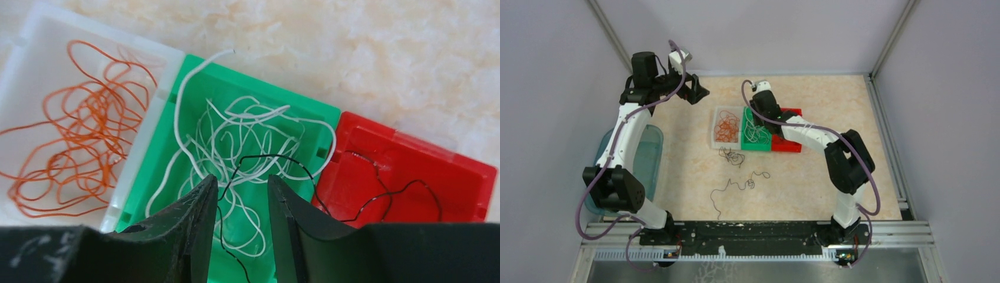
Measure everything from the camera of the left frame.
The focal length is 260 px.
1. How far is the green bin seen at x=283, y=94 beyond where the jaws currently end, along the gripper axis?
~66 millimeters
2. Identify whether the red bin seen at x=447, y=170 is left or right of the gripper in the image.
right
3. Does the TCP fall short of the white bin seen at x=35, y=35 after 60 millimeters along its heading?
yes
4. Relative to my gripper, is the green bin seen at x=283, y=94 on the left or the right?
right
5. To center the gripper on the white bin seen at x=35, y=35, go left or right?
left
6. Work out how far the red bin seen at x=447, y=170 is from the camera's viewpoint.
~189 millimeters
